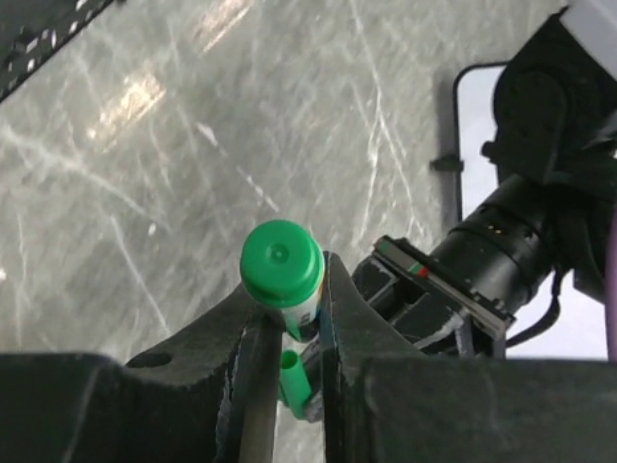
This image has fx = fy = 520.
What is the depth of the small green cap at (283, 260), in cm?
10.1
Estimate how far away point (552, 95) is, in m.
0.258
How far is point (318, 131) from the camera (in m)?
0.486
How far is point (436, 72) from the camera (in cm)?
57.0
